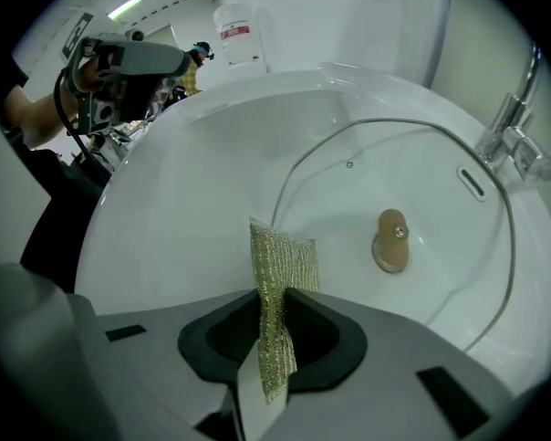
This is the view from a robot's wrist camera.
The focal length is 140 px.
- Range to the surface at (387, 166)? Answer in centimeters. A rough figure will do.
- 20 centimeters
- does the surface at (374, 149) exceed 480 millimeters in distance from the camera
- no
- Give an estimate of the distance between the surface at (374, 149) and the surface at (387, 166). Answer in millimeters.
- 41 millimeters
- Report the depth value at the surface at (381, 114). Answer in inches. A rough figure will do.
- 7 inches
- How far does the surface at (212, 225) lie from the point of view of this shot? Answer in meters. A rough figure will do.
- 0.21 meters
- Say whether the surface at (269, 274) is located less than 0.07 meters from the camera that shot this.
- no
